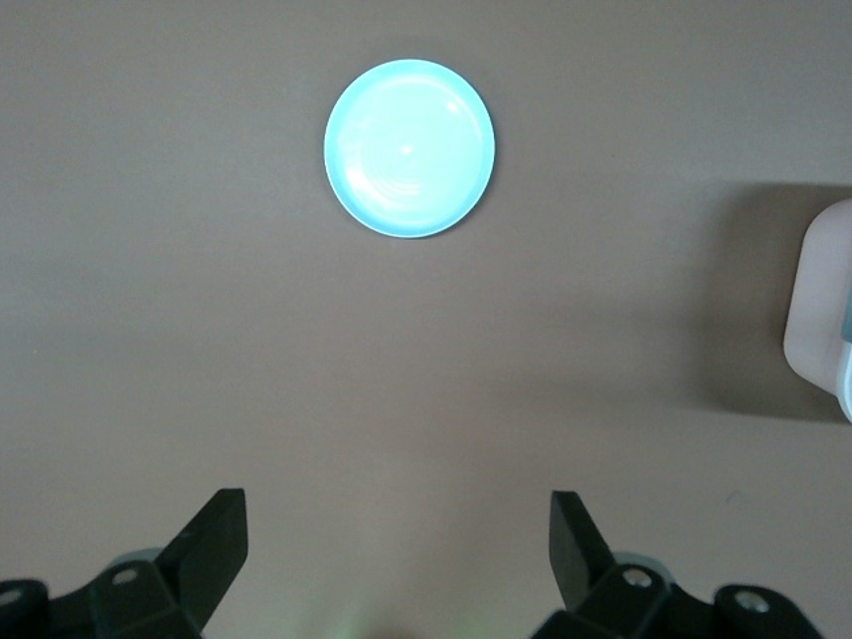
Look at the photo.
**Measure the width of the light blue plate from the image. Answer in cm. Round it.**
Something like 18 cm.

